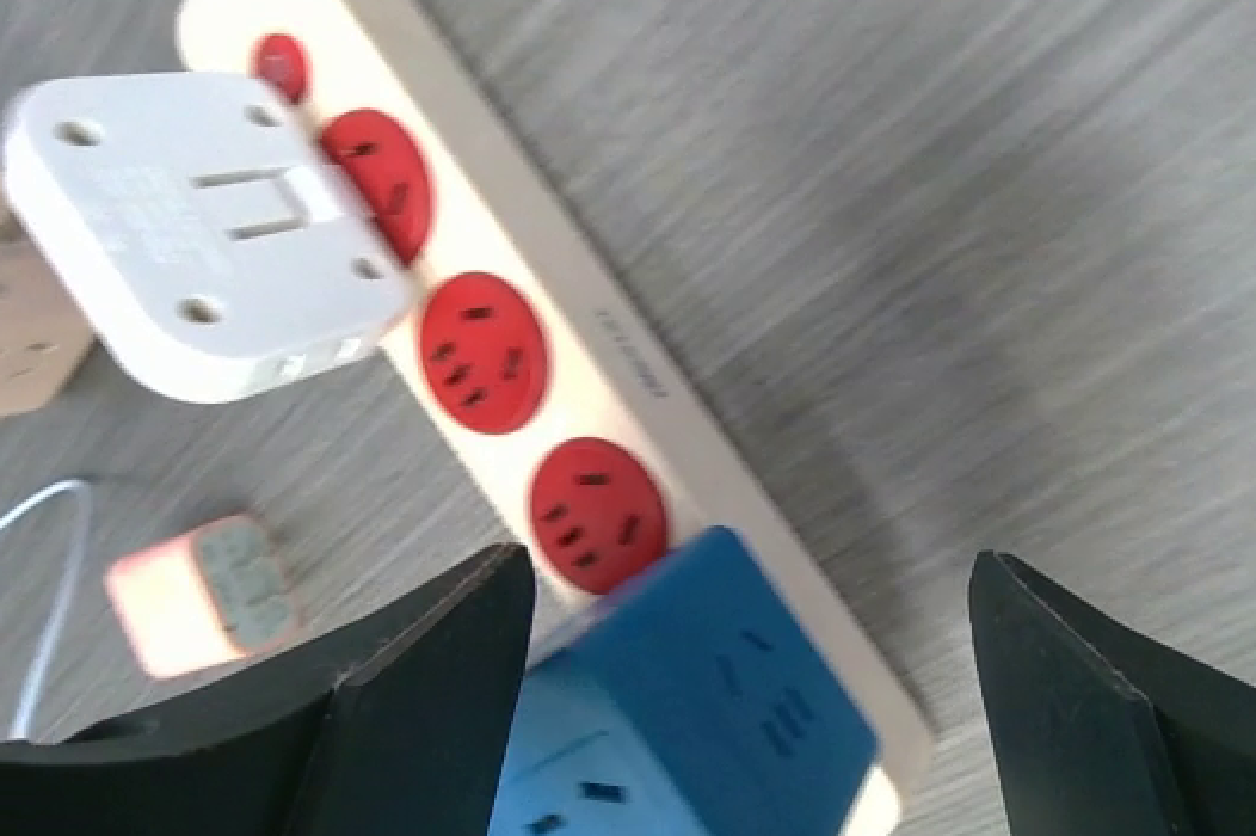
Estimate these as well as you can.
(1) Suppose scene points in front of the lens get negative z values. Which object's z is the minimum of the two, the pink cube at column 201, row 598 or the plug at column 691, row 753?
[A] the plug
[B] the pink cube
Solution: B
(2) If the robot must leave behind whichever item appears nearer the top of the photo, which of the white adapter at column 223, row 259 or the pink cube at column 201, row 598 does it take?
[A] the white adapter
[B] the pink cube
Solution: B
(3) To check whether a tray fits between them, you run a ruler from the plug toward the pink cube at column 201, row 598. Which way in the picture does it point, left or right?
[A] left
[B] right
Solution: A
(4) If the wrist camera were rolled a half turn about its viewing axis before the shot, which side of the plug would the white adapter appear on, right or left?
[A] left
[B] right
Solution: B
